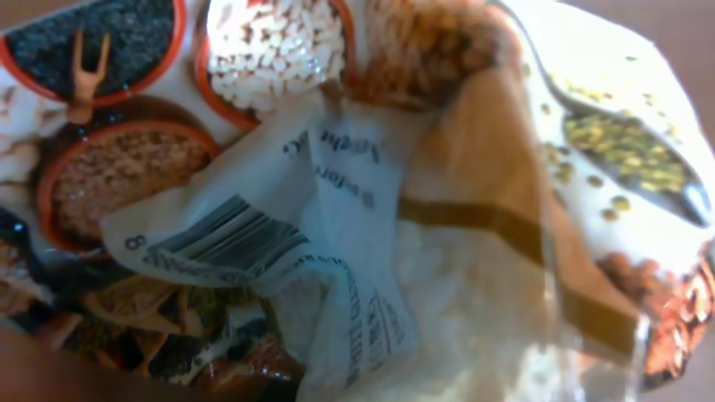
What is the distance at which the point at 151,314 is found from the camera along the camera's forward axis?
8.7 centimetres
